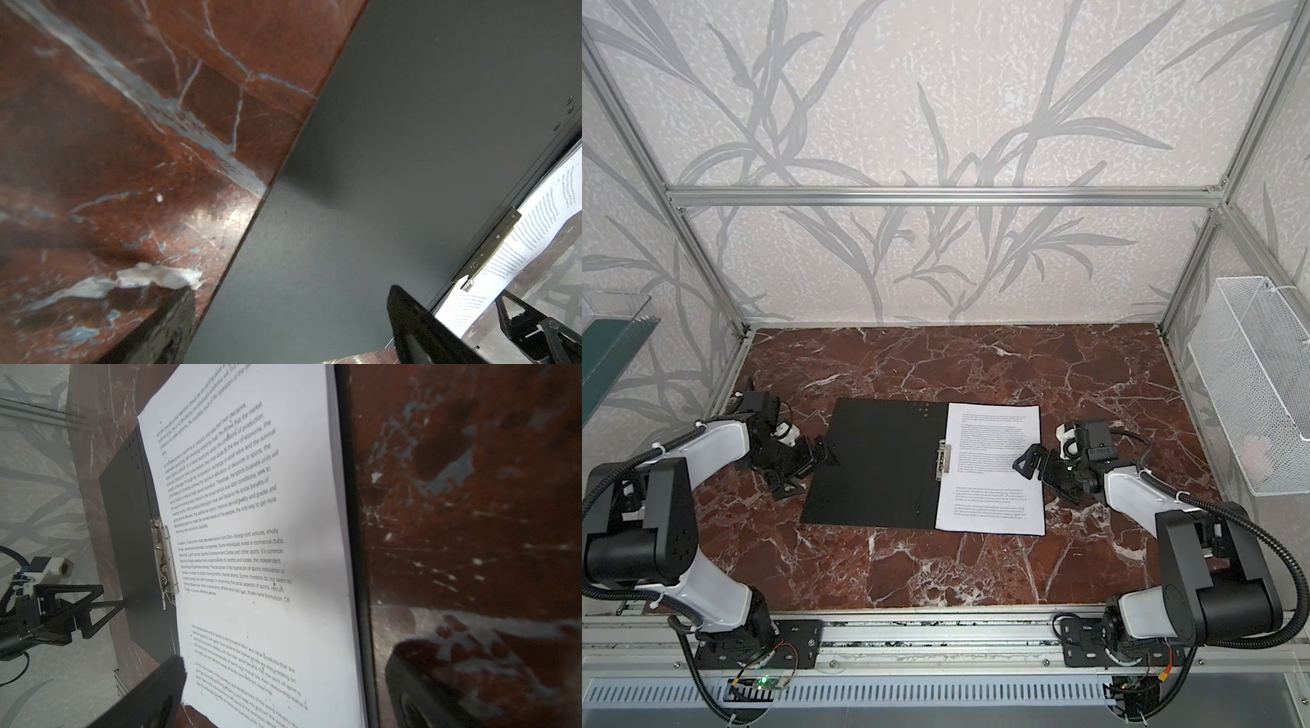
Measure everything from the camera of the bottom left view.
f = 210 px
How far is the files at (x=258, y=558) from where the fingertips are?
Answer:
~2.5 inches
